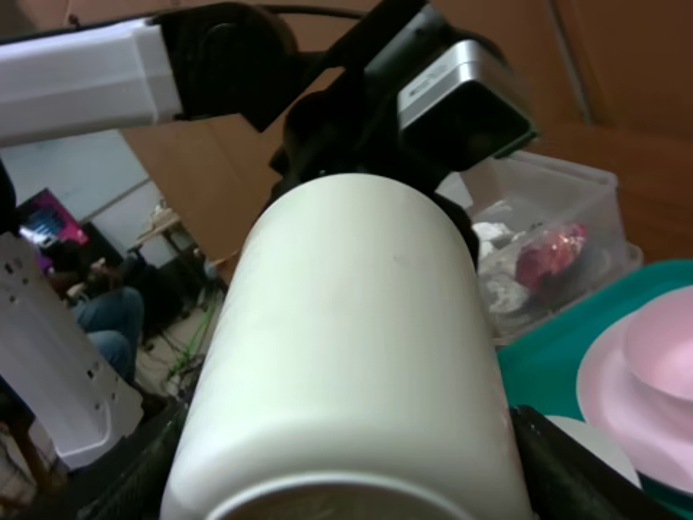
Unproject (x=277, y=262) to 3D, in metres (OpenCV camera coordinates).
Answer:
(-0.014, 0.000, 0.096)

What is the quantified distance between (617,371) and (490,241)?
281mm

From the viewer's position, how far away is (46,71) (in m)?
0.257

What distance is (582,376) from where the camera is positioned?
0.390 meters

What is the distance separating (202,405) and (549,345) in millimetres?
449

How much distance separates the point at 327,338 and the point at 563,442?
4.2cm

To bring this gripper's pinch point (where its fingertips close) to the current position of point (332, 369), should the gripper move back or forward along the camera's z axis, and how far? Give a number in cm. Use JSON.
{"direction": "back", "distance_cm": 2.3}

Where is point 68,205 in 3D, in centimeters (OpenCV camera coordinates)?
(-232.0, -45.2, 390.1)

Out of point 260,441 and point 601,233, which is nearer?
point 260,441

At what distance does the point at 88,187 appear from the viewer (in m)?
3.939

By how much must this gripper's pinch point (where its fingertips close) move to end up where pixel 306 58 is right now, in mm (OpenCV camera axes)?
(-22, -146, 164)

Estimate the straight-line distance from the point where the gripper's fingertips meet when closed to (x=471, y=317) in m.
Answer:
0.034

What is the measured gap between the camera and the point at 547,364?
445 millimetres

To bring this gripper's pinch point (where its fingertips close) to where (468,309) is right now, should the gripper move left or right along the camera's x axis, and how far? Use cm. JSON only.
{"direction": "right", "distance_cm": 2.5}

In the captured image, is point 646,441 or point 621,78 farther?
point 621,78

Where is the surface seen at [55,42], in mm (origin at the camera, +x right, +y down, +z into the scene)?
(-157, -118, 251)

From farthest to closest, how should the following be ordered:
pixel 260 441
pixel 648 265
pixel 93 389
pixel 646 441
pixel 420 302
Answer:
pixel 648 265 → pixel 93 389 → pixel 646 441 → pixel 420 302 → pixel 260 441

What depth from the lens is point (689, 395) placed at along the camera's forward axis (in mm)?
343

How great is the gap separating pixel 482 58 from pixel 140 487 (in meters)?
0.175

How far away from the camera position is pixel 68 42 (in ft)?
0.822

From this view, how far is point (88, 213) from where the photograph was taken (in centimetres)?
397.4

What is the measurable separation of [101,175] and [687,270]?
432.5cm

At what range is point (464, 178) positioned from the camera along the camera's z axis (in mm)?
728

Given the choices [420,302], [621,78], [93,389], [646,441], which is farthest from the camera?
[621,78]

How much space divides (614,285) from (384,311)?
0.468 meters

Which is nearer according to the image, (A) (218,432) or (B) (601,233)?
(A) (218,432)

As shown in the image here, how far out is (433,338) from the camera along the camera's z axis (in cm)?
8.1
